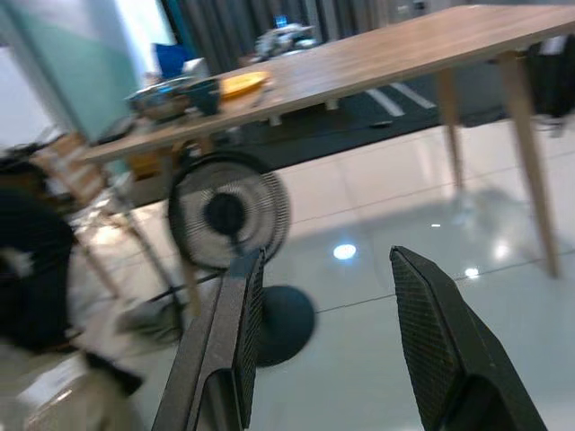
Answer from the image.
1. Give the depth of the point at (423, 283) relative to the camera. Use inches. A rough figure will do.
Its depth is about 3 inches.
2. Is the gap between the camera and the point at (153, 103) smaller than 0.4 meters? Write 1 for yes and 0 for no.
0
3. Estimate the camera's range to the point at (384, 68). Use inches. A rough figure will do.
Maybe 30 inches.
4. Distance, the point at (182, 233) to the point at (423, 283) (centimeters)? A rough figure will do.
Somewhere around 88 centimeters.
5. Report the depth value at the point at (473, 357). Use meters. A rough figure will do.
The depth is 0.07 meters.
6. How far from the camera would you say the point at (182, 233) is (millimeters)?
Somewhere near 907 millimeters.
